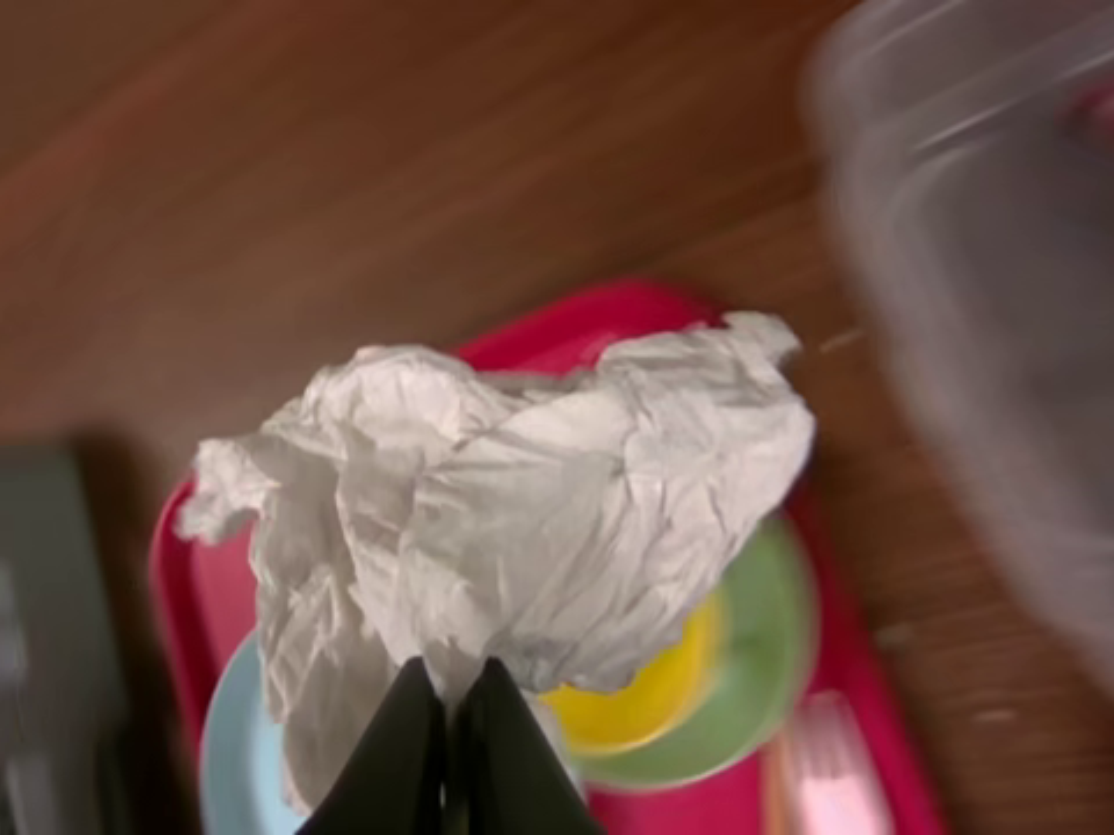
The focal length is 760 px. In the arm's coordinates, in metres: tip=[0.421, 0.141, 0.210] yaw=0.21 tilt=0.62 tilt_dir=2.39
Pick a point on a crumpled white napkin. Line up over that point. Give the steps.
Crumpled white napkin: at (507, 502)
Where the gripper would land: (509, 651)
Offset right in the picture ~ -0.001 m
Offset up in the picture ~ 0.023 m
Picture right, in the arm's axes = (cos(yaw), sin(yaw)) = (cos(0.21), sin(0.21)) = (0.978, 0.208)
Picture up, in the arm's axes = (-sin(yaw), cos(yaw)) = (-0.208, 0.978)
Move = offset right * picture right + offset up * picture up = -0.001 * (0.978, 0.208) + 0.023 * (-0.208, 0.978) = (-0.006, 0.022) m
New position = tip + move = (0.421, 0.141) + (-0.006, 0.022) = (0.415, 0.163) m
Length of the move = sqrt((-0.006)**2 + 0.022**2) = 0.023 m
Lined up already (within 0.02 m)? 0.023 >= 0.02, so no
